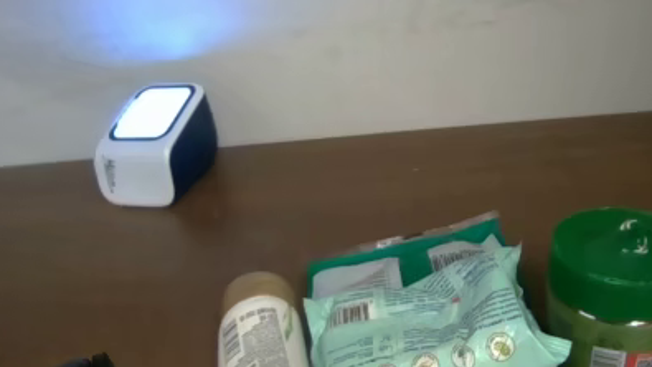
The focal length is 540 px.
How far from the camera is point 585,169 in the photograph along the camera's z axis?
48.6 centimetres

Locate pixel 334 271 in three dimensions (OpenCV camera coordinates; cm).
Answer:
(0.7, 6.0, 36.4)

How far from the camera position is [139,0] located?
1.965ft

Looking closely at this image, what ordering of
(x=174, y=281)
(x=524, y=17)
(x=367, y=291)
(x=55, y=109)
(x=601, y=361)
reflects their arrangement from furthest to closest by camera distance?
1. (x=55, y=109)
2. (x=524, y=17)
3. (x=174, y=281)
4. (x=367, y=291)
5. (x=601, y=361)

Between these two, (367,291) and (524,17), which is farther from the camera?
(524,17)

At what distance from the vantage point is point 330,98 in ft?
2.040

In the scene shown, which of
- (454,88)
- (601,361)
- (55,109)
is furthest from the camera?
(55,109)

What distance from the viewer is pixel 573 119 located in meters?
0.583

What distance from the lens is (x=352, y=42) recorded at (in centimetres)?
58.8

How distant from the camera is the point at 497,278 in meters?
0.255

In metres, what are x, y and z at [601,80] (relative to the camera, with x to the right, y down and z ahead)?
(0.304, -0.114, 0.569)

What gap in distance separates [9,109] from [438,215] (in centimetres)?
54.8

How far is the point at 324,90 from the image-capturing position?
2.029 feet

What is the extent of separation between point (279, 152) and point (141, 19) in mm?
209

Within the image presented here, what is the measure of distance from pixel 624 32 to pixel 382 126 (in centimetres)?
27.9

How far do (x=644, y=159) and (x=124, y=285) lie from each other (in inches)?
18.78

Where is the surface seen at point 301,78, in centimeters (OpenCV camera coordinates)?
(-2.6, -11.9, 61.6)

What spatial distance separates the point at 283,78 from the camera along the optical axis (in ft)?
2.030

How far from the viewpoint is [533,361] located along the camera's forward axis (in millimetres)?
233

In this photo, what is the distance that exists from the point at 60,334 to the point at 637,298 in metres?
0.377

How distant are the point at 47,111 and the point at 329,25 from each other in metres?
0.366

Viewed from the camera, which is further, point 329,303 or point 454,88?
point 454,88

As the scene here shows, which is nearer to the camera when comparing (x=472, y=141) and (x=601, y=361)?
(x=601, y=361)
